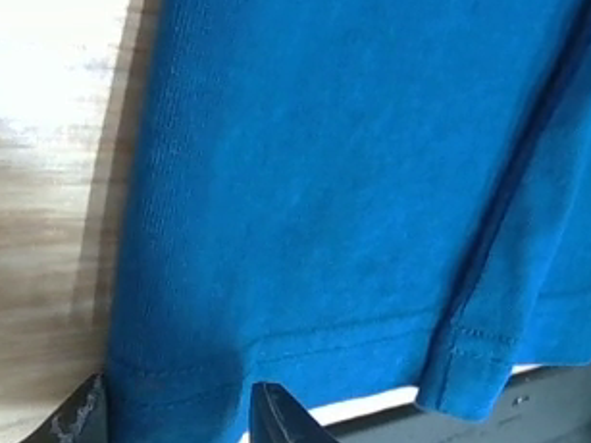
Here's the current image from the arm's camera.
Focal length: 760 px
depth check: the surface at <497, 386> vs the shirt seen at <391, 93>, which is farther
surface at <497, 386>
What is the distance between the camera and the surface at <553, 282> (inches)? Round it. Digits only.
9
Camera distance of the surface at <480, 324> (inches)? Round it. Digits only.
8
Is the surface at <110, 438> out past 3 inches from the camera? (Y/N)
Y
